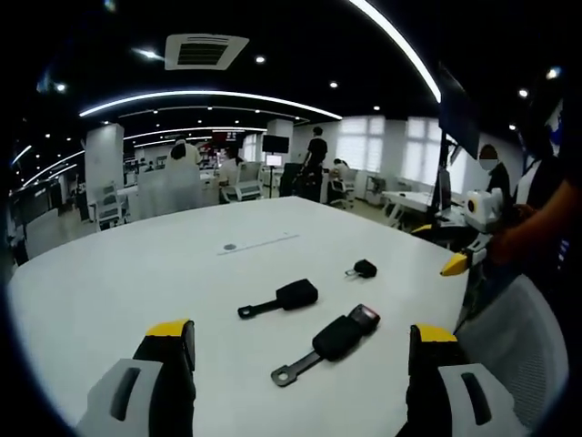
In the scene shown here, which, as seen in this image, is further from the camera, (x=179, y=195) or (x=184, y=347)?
(x=179, y=195)

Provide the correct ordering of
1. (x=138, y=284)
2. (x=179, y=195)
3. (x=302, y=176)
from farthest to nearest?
(x=302, y=176) → (x=179, y=195) → (x=138, y=284)

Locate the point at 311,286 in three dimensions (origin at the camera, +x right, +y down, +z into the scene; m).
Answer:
(0.022, 0.108, 0.387)

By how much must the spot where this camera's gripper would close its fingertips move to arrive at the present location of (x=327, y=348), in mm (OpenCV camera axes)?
(37, 112, 135)

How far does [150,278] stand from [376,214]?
146.96 inches

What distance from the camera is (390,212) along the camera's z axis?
2.419 m

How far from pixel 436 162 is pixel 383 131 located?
4.572 feet

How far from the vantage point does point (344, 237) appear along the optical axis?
71.0 cm

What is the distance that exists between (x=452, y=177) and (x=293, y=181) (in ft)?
9.513

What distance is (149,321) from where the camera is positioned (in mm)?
264

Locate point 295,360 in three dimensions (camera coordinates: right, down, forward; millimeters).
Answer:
(-8, 194, 252)

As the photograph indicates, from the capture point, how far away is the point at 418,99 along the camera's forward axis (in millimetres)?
2548

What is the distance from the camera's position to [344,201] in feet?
12.426

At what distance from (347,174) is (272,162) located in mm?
1609

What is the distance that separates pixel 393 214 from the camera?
82.02 inches

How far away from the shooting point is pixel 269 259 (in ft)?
1.765

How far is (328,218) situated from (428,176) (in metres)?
3.495

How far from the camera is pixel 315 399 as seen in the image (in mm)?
189

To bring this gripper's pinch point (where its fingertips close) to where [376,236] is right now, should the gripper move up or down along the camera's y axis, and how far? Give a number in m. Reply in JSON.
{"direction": "up", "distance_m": 0.049}

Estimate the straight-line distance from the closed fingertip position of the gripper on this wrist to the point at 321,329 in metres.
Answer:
0.232

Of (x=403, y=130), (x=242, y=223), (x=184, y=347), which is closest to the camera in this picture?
(x=184, y=347)

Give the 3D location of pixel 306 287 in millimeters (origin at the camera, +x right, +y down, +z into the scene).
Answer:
(13, 108, 383)

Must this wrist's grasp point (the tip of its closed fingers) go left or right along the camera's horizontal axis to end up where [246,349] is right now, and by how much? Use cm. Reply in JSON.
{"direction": "left", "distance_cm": 9.0}

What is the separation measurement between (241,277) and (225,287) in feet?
0.169

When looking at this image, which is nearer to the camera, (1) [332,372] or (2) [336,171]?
(1) [332,372]

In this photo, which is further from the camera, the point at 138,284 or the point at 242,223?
the point at 242,223

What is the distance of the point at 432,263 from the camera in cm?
54.4
